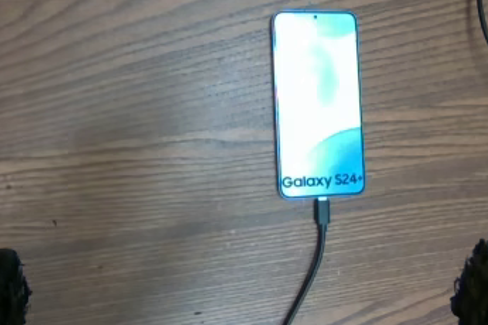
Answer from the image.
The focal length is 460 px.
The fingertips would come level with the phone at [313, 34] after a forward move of 0.318 m.
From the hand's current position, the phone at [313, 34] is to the right.
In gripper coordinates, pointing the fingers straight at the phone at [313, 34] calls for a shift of 0.054 m right and 0.042 m down.
